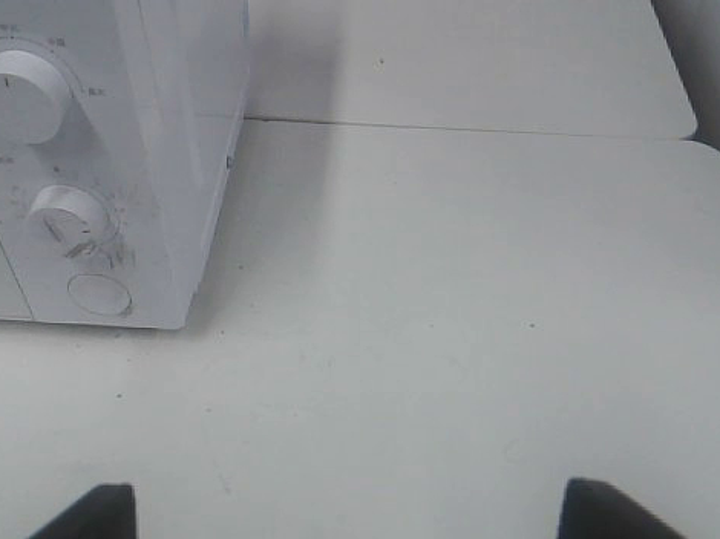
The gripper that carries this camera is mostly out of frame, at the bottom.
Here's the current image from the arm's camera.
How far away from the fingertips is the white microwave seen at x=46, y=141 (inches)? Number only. 12.3
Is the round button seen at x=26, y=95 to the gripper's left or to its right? left
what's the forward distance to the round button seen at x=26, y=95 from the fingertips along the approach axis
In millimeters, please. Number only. 248
